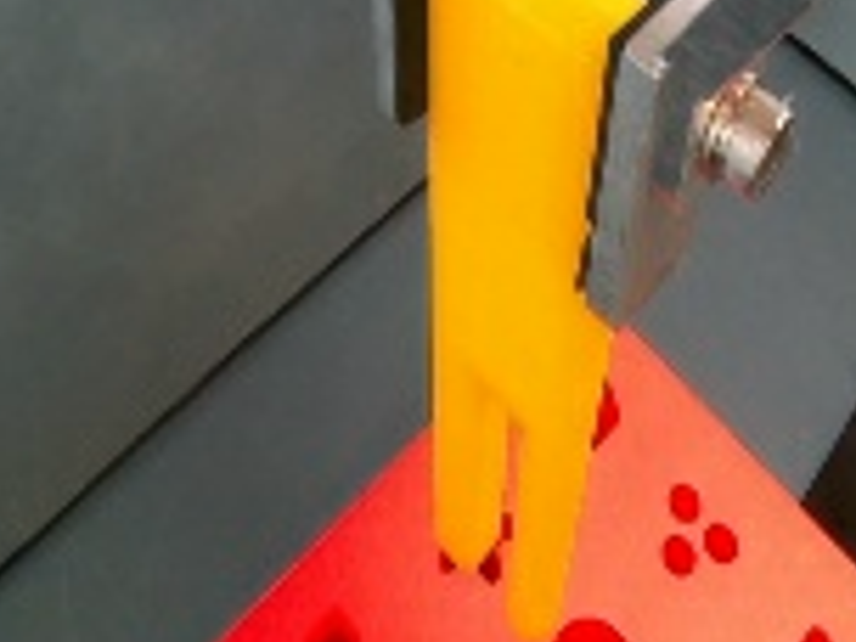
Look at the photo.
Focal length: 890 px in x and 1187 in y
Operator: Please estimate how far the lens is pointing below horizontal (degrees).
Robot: 53
